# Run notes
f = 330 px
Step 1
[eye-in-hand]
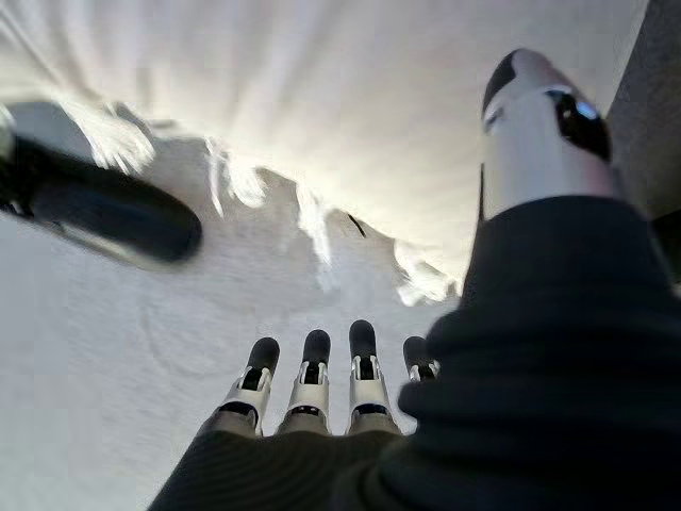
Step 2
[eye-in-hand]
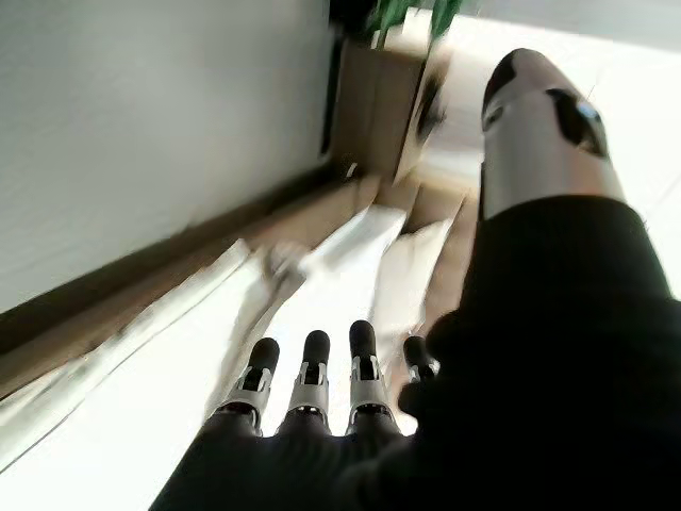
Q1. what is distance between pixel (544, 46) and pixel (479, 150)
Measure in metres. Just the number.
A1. 0.363

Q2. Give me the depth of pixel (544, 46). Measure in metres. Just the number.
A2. 1.063

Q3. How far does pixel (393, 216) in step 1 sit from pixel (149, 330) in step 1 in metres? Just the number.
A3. 0.148

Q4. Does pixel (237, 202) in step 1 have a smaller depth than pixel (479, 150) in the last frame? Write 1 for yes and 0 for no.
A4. 1

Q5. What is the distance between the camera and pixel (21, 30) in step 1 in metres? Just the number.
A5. 0.156

